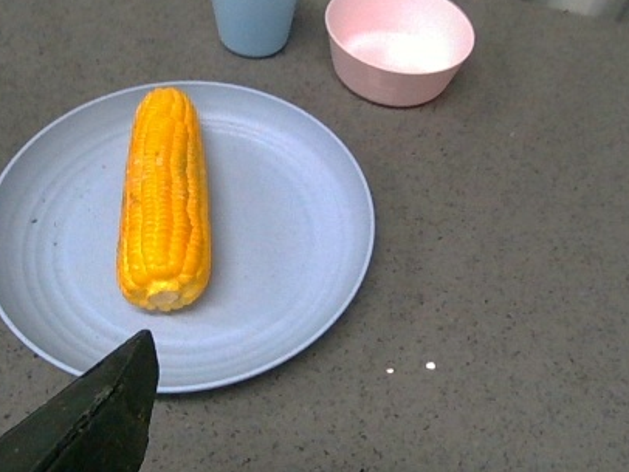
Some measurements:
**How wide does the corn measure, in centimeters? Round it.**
Somewhere near 5 centimeters.

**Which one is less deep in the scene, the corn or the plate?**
The nearer one is the corn.

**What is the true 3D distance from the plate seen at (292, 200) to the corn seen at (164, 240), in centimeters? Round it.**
It's about 10 centimeters.

